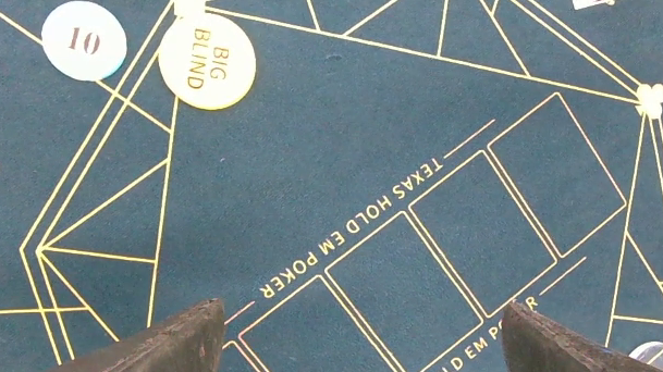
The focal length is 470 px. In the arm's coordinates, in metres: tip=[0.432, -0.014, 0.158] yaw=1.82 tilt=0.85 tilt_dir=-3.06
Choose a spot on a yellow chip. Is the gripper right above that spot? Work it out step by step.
Yellow chip: at (208, 66)
Spot straight below the gripper: (322, 278)
Offset right in the image ≈ -0.063 m
Offset up in the image ≈ 0.118 m
Image right, in the arm's axes = (cos(yaw), sin(yaw)) = (cos(1.82), sin(1.82)) = (-0.247, 0.969)
Image up, in the arm's axes = (-sin(yaw), cos(yaw)) = (-0.969, -0.247)
Move = offset right * image right + offset up * image up = -0.063 * (-0.247, 0.969) + 0.118 * (-0.969, -0.247) = (-0.099, -0.090) m
New position = tip + move = (0.432, -0.014) + (-0.099, -0.090) = (0.333, -0.104) m
Length of the move = sqrt((-0.099)^2 + (-0.090)^2) = 0.134 m
Lined up (within 0.02 m)? 0.134 >= 0.02, so no
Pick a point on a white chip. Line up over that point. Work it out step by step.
White chip: at (83, 35)
Spot straight below the gripper: (322, 278)
Offset right in the image ≈ -0.127 m
Offset up in the image ≈ 0.131 m
Image right, in the arm's axes = (cos(yaw), sin(yaw)) = (cos(1.82), sin(1.82)) = (-0.247, 0.969)
Image up, in the arm's axes = (-sin(yaw), cos(yaw)) = (-0.969, -0.247)
Move = offset right * image right + offset up * image up = -0.127 * (-0.247, 0.969) + 0.131 * (-0.969, -0.247) = (-0.096, -0.155) m
New position = tip + move = (0.432, -0.014) + (-0.096, -0.155) = (0.336, -0.169) m
Length of the move = sqrt((-0.096)^2 + (-0.155)^2) = 0.182 m
Lined up to begin with (within 0.02 m)? 0.182 >= 0.02, so no
